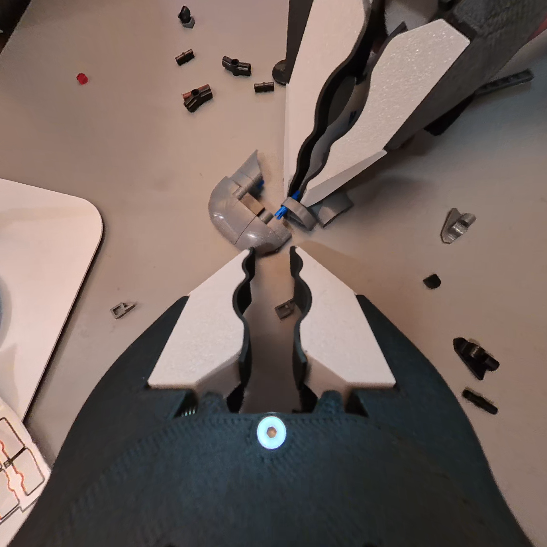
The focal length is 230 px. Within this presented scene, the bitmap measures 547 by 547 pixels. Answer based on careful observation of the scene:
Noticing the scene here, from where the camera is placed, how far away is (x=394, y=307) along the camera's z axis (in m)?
0.146

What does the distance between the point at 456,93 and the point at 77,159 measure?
0.252 meters

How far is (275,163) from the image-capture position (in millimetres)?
173

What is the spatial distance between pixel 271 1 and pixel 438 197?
0.225 metres

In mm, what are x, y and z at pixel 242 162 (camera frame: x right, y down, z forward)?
(-24, -85, 175)

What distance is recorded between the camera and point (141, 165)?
0.182 metres

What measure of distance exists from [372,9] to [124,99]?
200mm

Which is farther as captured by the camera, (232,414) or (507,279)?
(507,279)

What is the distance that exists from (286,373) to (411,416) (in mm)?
96

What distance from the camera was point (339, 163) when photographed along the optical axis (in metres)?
0.122

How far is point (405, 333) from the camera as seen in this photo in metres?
0.143

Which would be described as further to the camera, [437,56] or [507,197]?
[507,197]

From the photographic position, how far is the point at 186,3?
21.1 centimetres

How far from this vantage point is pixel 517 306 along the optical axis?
14.0 cm

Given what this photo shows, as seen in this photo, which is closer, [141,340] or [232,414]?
[232,414]

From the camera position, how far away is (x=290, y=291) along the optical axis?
0.504 ft

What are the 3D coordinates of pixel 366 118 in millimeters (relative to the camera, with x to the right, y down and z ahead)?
(43, -72, 106)

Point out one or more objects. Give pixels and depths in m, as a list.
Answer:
- grey domed lego assembly (236, 213): 0.154 m
- red stud (82, 78): 0.199 m
- sticker sheet (17, 461): 0.142 m
- white tray (44, 236): 0.172 m
